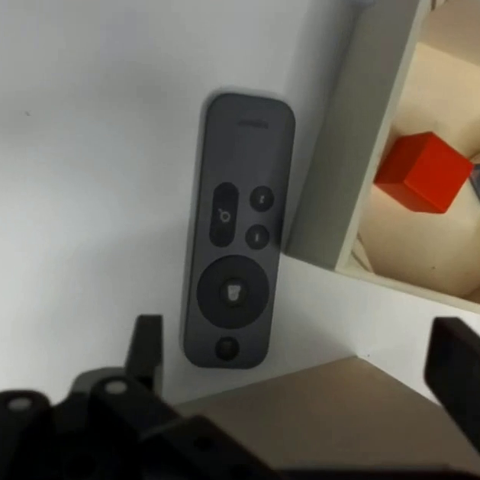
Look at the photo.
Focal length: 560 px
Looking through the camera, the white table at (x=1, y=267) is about eleven inches away.
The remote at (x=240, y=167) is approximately two inches in width.
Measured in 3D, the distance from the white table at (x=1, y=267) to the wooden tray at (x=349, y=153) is seven inches.
